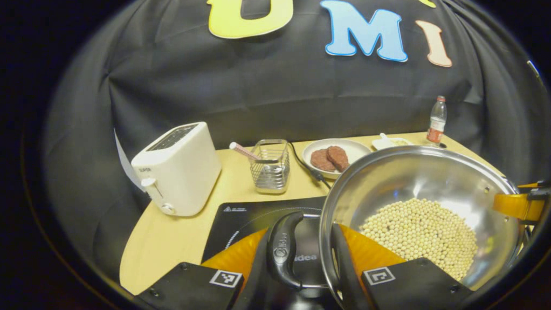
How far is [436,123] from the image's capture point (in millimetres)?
403

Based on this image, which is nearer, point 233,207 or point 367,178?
point 367,178

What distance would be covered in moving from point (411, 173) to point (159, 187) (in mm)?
445

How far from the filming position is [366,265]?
0.066m

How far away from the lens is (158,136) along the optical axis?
0.612 meters

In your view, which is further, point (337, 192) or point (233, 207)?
point (233, 207)

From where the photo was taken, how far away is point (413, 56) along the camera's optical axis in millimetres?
431

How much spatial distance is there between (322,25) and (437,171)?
60.2 cm

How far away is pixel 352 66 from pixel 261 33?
0.345 metres

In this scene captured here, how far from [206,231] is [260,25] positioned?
26.71 inches

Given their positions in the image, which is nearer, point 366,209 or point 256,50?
point 366,209

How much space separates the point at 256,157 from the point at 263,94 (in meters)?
0.302

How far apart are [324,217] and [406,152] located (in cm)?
16.0

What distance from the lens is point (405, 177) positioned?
18.9 centimetres

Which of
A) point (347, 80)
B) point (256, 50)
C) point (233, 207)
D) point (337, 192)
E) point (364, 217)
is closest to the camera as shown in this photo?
point (337, 192)

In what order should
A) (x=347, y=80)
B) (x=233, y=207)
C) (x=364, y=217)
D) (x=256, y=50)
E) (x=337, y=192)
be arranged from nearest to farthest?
(x=337, y=192)
(x=364, y=217)
(x=233, y=207)
(x=256, y=50)
(x=347, y=80)

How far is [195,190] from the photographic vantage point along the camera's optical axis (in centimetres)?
35.3

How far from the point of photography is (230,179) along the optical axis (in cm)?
48.0

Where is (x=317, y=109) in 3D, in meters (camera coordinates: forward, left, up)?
(0.589, -0.148, 0.187)

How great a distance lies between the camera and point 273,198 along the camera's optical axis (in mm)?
394

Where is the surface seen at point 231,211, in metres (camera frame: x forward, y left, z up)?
(0.297, 0.085, -0.118)

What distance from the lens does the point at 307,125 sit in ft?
2.049

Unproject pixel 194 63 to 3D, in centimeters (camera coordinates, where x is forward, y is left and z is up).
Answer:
(47.3, 29.5, 35.4)
